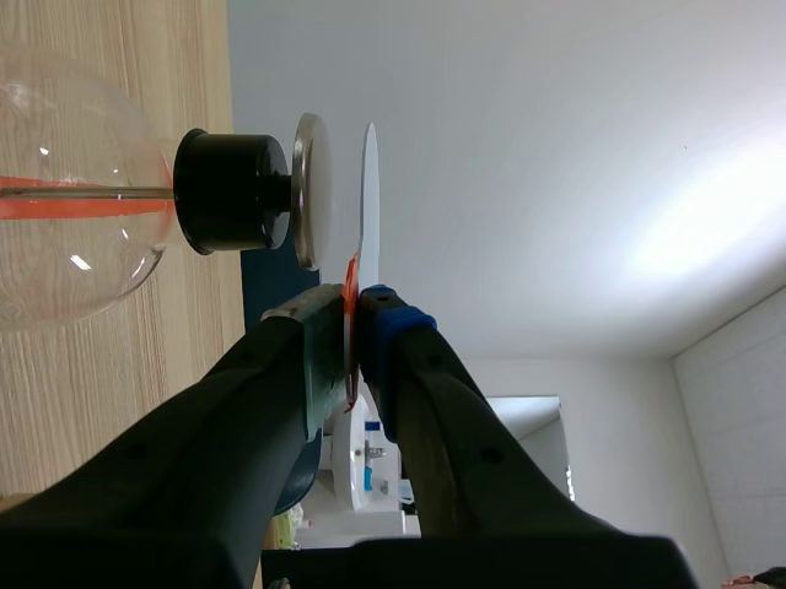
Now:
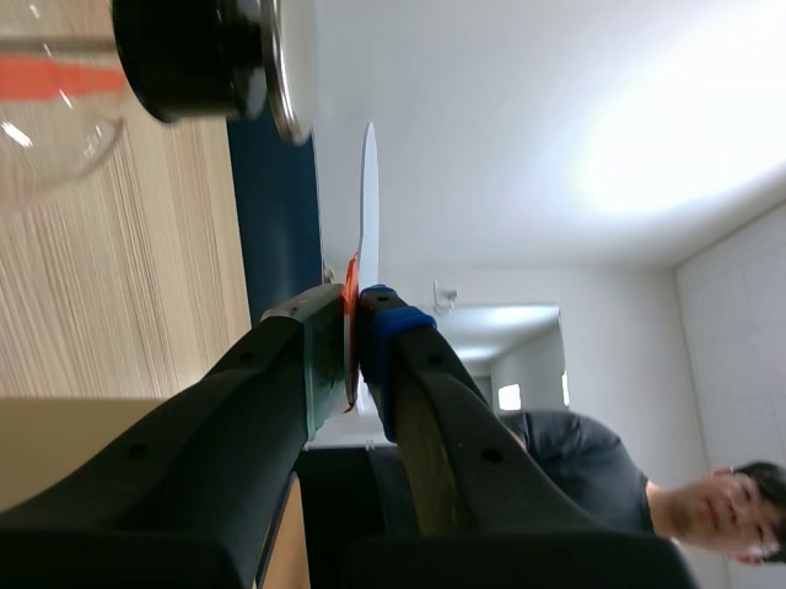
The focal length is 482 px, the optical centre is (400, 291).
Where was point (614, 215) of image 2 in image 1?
[609, 306]
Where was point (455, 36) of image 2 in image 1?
[450, 144]
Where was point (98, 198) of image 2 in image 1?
[122, 299]
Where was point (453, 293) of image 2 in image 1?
hidden
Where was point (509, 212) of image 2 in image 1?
[505, 304]
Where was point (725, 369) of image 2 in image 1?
[735, 464]
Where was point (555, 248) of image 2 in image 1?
[553, 339]
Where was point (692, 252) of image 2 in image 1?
[688, 342]
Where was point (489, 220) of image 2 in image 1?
[486, 311]
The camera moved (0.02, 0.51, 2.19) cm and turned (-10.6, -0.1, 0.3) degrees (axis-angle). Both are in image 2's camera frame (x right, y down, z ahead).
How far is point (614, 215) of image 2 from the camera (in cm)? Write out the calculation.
Match in image 1: (609, 306)
Lens distortion: small
Without the rotation = (609, 306) rotated by (10.6, 0.1, -0.3) degrees = (612, 215)
Parallax in x = 612 - 614 = -2 px, too small to triangulate
Depth by eye: about 218.1 cm
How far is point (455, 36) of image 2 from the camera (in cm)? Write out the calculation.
Match in image 1: (450, 144)
Lens distortion: small
Without the rotation = (450, 144) rotated by (10.6, 0.1, -0.3) degrees = (454, 39)
Parallax in y = 39 - 36 = 3 px, too small to triangulate
Depth by eye: about 122.7 cm
